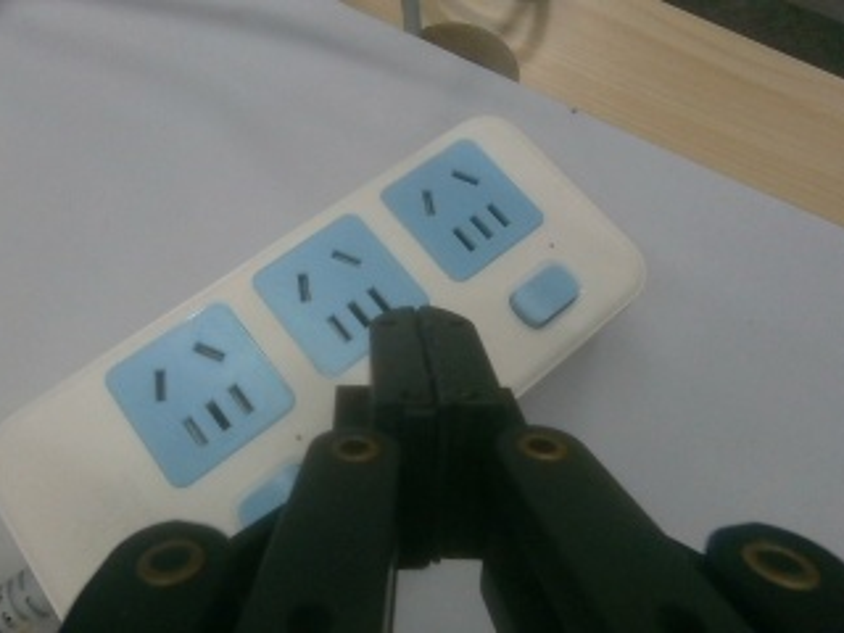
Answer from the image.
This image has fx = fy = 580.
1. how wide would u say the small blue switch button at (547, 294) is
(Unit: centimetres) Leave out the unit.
1.1
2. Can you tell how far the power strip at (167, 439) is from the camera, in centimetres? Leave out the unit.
13.2
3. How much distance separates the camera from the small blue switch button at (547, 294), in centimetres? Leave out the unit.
14.9
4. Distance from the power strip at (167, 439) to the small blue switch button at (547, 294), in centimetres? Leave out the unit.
10.0
